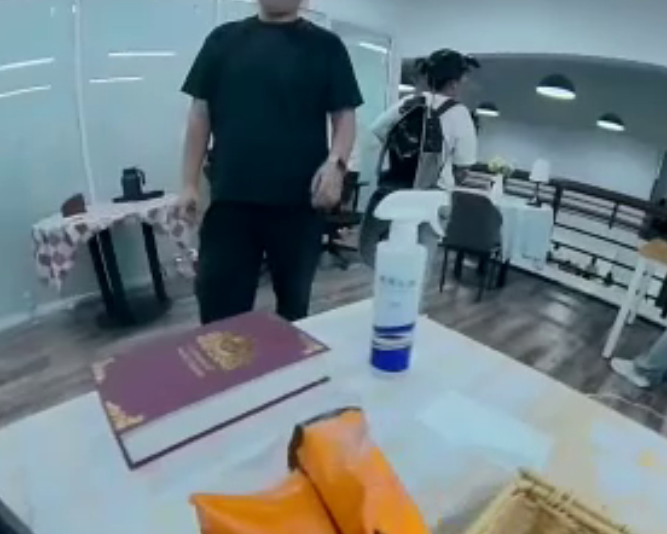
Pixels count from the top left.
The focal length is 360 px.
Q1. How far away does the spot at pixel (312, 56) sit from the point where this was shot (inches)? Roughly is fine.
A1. The range from the camera to the spot at pixel (312, 56) is 49 in.

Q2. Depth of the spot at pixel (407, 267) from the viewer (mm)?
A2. From the viewpoint of this photo, the spot at pixel (407, 267) is 438 mm away.

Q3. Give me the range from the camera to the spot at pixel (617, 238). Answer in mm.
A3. The spot at pixel (617, 238) appears at a camera distance of 2991 mm.

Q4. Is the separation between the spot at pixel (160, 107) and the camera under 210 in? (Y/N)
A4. Y

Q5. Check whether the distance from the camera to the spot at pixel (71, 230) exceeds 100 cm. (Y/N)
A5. Y

